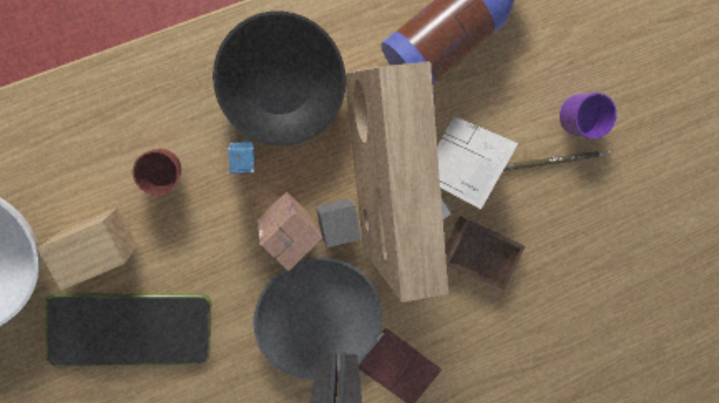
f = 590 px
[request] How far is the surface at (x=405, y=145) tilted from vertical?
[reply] about 90 deg
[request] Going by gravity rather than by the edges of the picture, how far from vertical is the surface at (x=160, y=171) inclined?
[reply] about 90 deg
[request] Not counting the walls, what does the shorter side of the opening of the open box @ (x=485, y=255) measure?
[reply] about 0.04m
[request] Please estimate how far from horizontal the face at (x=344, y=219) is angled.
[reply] about 0 deg
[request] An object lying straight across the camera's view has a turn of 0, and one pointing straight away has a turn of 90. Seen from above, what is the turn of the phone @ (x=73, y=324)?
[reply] about 4 deg
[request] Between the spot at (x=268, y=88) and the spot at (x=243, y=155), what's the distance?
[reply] about 0.09m
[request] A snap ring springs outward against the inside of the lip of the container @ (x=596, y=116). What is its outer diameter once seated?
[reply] about 0.04m
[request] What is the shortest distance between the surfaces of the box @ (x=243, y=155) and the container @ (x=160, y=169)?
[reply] about 0.04m
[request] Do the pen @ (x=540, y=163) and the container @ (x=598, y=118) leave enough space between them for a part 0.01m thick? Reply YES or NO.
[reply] YES
